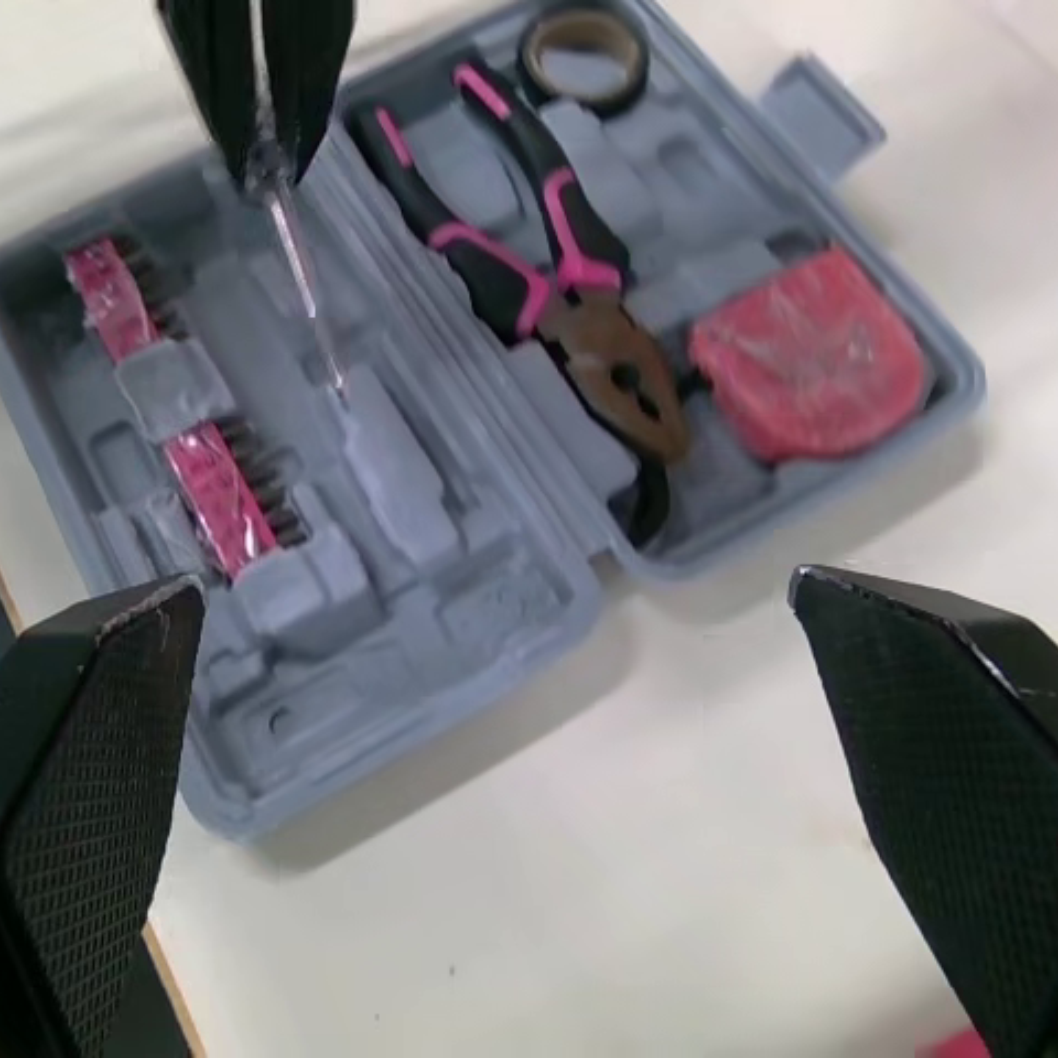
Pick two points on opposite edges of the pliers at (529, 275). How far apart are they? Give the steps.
True size: about 4.8 cm
Opposite edges: (475, 311), (606, 225)
Apparent size = sqrt((606 - 475)^2 + (311 - 225)^2) = 157 px
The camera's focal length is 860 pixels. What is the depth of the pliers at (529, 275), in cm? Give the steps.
Distance = focal length * true size / apparent size = 860 * 4.8 / 157 = 26.3 cm
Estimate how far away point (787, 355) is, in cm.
24.1
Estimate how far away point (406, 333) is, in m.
0.260
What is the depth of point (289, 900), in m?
0.220
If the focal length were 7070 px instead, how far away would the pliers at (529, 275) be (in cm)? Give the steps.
Distance = focal length * true size / apparent size = 7070 * 4.8 / 157 = 216.2 cm
